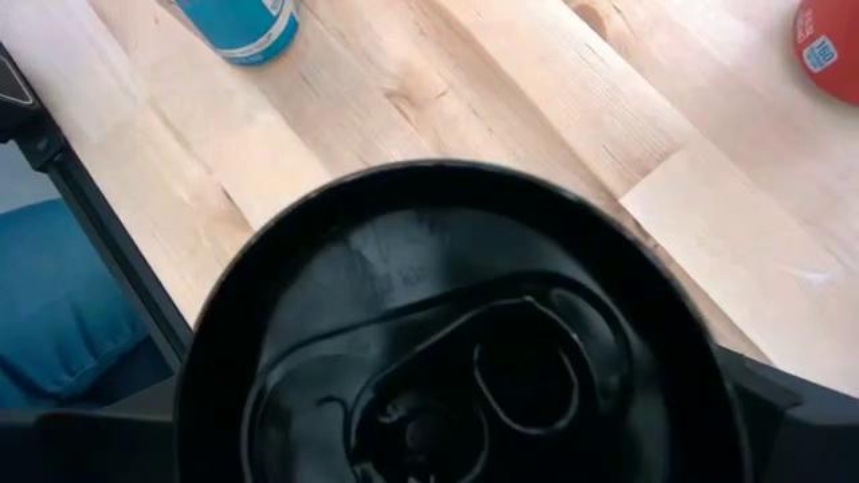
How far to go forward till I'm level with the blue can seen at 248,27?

About 12.6 centimetres.

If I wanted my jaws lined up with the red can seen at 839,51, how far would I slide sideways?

Just about 14.4 centimetres right.

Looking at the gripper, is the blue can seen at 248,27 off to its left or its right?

The blue can seen at 248,27? left.

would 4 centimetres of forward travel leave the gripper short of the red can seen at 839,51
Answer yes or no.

yes

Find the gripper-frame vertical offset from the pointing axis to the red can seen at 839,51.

The gripper should go 6.6 centimetres up.

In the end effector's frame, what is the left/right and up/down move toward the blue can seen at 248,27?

Move 9.2 centimetres left and 7.9 centimetres up.

